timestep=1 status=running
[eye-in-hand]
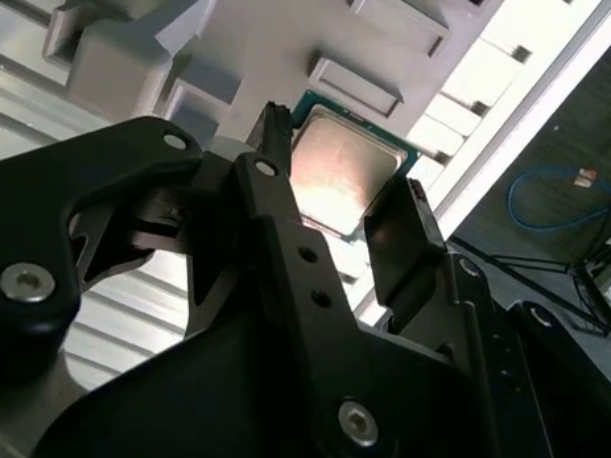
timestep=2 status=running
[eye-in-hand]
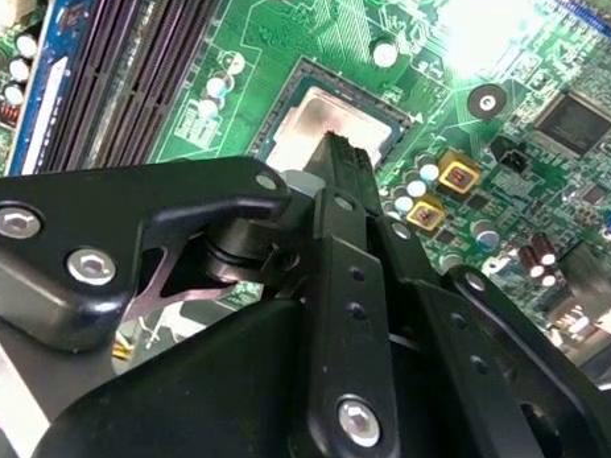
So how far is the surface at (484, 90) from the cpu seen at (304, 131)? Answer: 5.9 cm.
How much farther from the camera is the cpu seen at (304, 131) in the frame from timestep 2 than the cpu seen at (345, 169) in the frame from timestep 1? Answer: 2.4 cm.
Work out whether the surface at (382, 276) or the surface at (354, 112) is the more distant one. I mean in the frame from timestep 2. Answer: The surface at (354, 112).
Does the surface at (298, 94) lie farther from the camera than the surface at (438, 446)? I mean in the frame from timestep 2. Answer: Yes.
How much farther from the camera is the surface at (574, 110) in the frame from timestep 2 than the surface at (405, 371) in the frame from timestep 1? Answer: 8.2 cm.
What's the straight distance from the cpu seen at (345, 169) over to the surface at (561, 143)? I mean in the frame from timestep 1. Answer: 128.3 cm.
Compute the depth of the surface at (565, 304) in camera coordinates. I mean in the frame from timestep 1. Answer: 111.5 cm.
